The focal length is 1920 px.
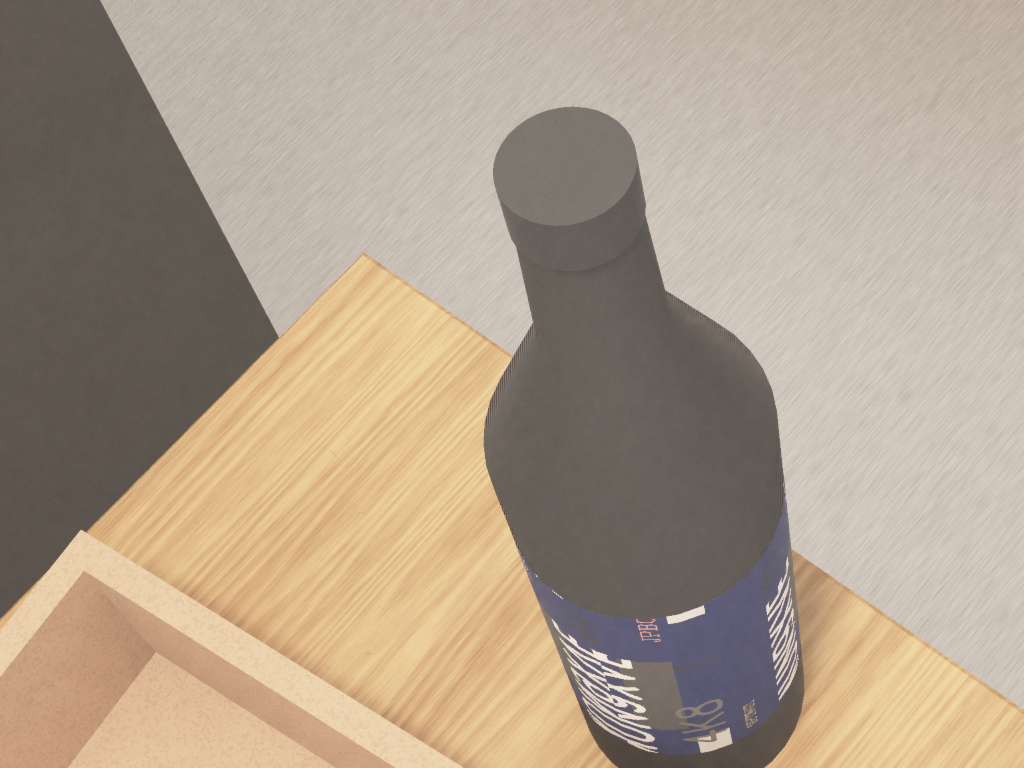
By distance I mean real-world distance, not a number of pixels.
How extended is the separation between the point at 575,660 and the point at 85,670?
19.0 cm

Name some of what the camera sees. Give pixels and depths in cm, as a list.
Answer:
- bottle [640, 470]: 45.8 cm

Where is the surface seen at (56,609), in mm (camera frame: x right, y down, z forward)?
(-148, 73, 625)

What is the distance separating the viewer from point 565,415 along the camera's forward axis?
0.452 meters

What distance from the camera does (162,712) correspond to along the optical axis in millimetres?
678

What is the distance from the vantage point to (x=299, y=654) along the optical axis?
68.3cm

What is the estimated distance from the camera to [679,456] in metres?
0.459

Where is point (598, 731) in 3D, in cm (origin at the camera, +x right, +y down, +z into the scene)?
(2.8, 11.2, 62.0)

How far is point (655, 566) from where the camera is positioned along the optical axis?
0.478 metres

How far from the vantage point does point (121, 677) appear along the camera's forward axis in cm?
67.8

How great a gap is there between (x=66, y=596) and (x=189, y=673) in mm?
73

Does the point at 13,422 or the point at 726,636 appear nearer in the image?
the point at 726,636

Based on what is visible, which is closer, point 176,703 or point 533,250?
point 533,250

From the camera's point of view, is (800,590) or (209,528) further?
(209,528)

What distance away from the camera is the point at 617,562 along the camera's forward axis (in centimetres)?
47.6

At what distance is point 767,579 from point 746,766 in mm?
122

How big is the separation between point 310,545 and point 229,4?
1522 millimetres

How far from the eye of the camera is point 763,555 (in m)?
0.510
